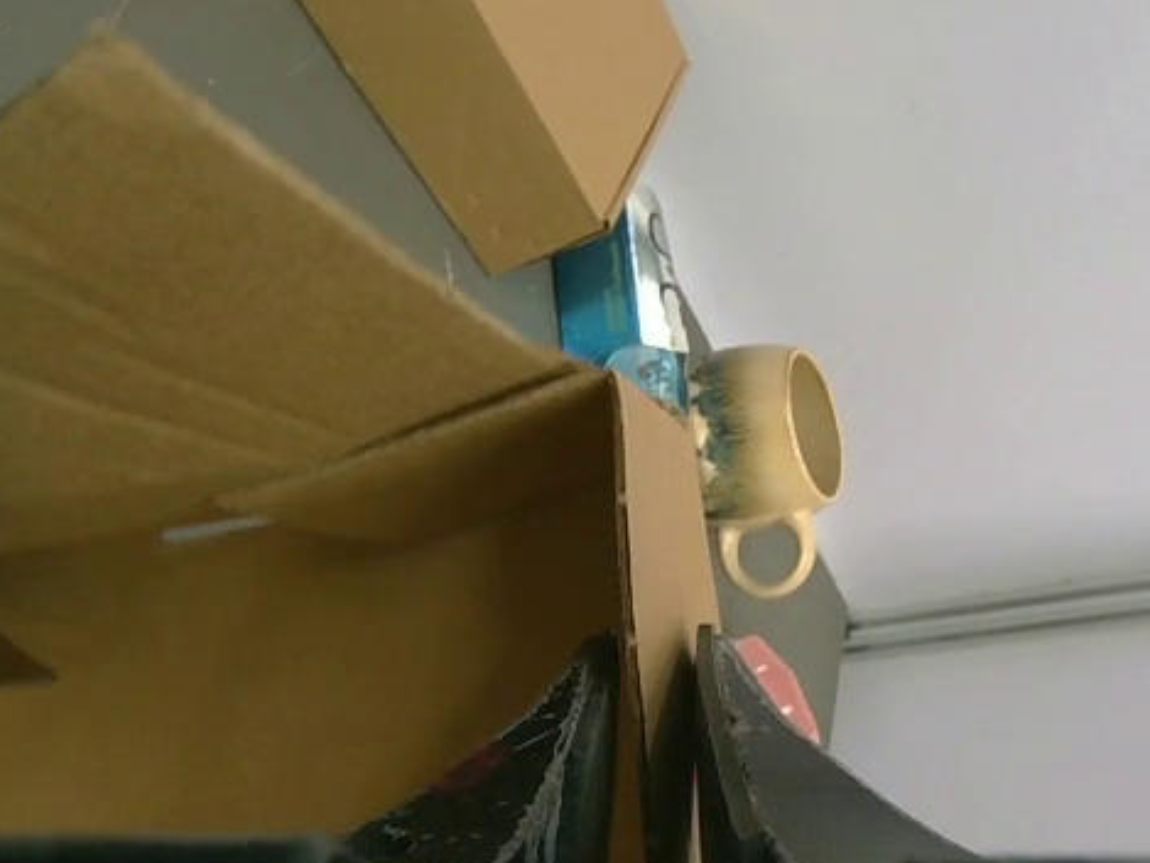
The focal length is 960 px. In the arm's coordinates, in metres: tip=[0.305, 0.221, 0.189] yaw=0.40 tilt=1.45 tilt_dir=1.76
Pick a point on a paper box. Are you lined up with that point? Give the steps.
Paper box: at (513, 47)
Spot straight below the gripper: (271, 716)
Offset right in the image ~ 0.064 m
Offset up in the image ~ 0.276 m
Image right, in the arm's axes = (cos(yaw), sin(yaw)) = (cos(0.40), sin(0.40)) = (0.921, 0.389)
Image up, in the arm's axes = (-sin(yaw), cos(yaw)) = (-0.389, 0.921)
Move = offset right * image right + offset up * image up = 0.064 * (0.921, 0.389) + 0.276 * (-0.389, 0.921) = (-0.048, 0.279) m
New position = tip + move = (0.305, 0.221) + (-0.048, 0.279) = (0.257, 0.500) m
Length of the move = sqrt((-0.048)**2 + 0.279**2) = 0.283 m
Lined up (within 0.02 m)? 0.283 >= 0.02, so no
